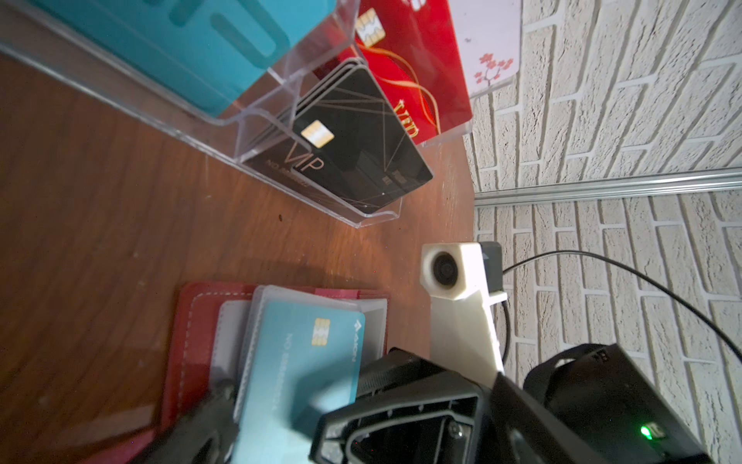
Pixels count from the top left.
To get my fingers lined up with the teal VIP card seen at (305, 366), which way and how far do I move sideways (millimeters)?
24 millimeters left
